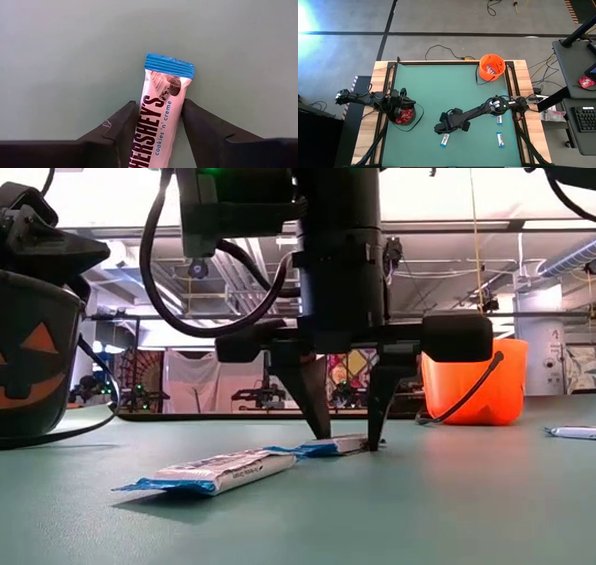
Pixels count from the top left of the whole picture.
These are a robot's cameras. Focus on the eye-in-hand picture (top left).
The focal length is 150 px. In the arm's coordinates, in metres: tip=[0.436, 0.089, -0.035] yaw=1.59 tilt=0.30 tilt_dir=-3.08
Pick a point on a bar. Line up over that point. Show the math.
Bar: pixel (160, 118)
Going straight down, the gripper lands at: (163, 109)
Offset right in the picture ≈ -0.003 m
Offset up in the picture ≈ -0.002 m
Picture right, in the arm's axes = (cos(yaw), sin(yaw)) = (cos(1.59), sin(1.59)) = (-0.019, 1.000)
Picture up, in the arm's axes = (-sin(yaw), cos(yaw)) = (-1.000, -0.019)
Move = offset right × picture right + offset up × picture up = -0.003 × (-0.019, 1.000) + (-0.002) × (-1.000, -0.019) = (0.002, -0.003) m
New position = tip + move = (0.436, 0.089) + (0.002, -0.003) = (0.438, 0.086) m
Distance to move = √(0.002² + (-0.003)²) = 0.004 m
Already lined up (within 0.02 m)? 0.004 < 0.02, so yes
